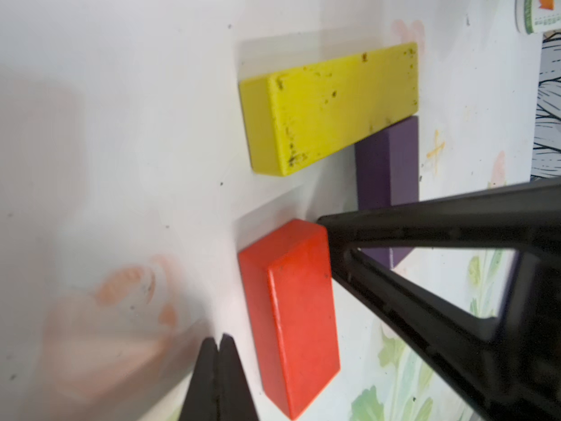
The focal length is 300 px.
range to the red block @ 294,320: 10.6 centimetres
the spot at 169,180 z distance from camera: 8.1 centimetres
depth of the spot at 269,77: 8.2 centimetres
camera depth of the spot at 23,262: 5.9 centimetres
closer to camera (the spot at 176,208 vs the spot at 403,379): the spot at 176,208
